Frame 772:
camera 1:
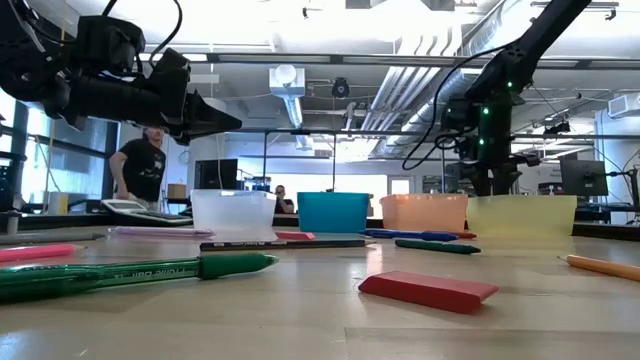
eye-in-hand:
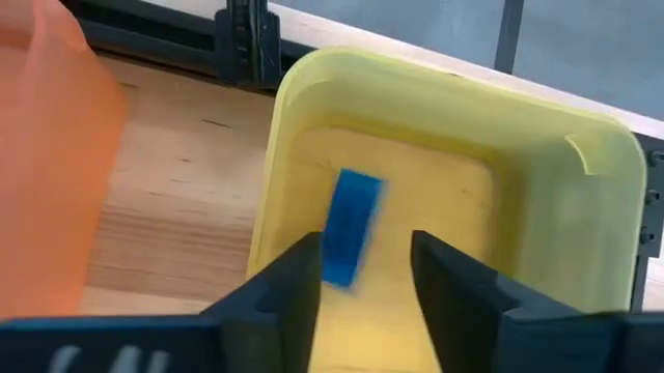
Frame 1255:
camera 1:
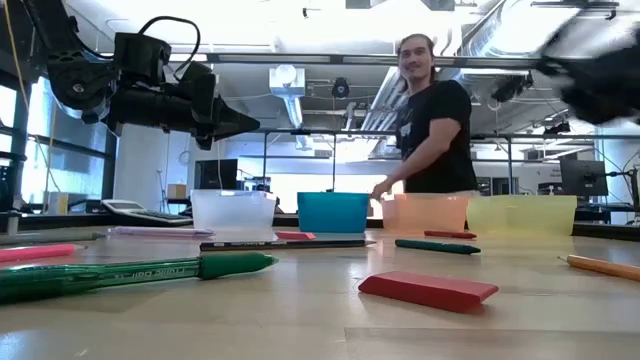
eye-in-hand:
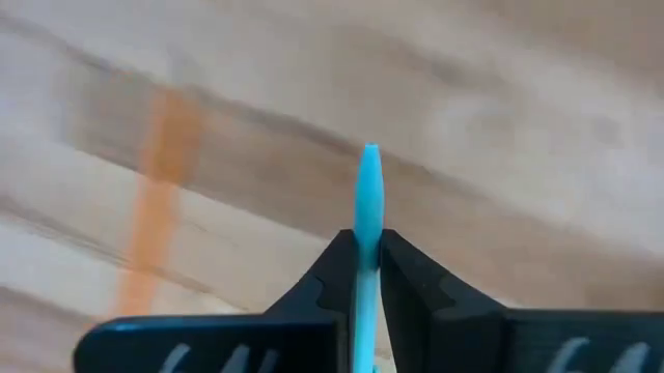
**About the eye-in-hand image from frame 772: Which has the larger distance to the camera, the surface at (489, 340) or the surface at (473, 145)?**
The surface at (473, 145)

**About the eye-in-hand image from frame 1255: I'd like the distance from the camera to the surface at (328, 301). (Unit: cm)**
6.2 centimetres

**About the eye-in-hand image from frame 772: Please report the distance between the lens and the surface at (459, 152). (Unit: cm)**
17.0 centimetres

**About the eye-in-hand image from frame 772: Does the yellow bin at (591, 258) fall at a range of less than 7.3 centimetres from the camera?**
No

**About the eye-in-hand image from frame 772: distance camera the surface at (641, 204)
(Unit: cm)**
11.7 centimetres

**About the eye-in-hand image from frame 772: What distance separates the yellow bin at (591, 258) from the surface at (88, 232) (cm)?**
20.5 centimetres

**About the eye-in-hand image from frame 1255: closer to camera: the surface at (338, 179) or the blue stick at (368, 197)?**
The blue stick at (368, 197)

